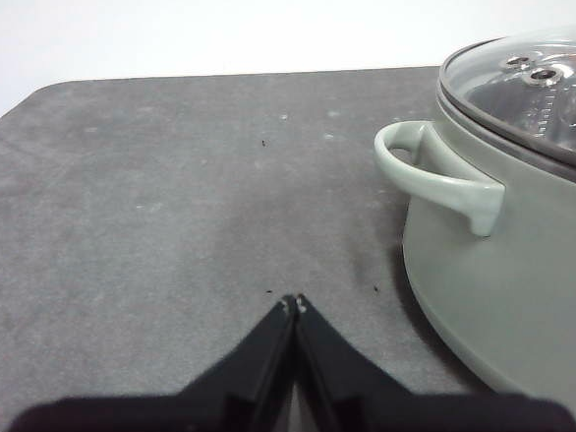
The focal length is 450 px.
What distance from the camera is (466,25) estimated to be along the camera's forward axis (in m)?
0.747

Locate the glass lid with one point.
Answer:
(532, 92)

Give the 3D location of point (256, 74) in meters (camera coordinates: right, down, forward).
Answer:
(-0.053, -0.234, 0.740)

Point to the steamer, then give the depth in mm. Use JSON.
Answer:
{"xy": [502, 278], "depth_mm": 187}

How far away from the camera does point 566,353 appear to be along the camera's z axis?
0.565 ft

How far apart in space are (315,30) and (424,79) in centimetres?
19.1

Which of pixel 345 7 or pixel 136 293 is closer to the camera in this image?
pixel 136 293

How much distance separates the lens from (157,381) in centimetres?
24.9

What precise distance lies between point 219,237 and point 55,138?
301 mm

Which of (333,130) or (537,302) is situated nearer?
(537,302)

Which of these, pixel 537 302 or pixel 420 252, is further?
pixel 420 252

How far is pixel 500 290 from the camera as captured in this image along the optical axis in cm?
19.0

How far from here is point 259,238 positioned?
0.358 metres

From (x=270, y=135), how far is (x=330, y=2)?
0.306 meters

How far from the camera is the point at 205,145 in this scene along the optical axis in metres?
0.510

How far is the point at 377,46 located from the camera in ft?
2.462

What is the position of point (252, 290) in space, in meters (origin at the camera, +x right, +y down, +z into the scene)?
(-0.025, 0.052, 0.308)

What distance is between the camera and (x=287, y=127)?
1.806 ft

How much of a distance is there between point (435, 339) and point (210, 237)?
186mm
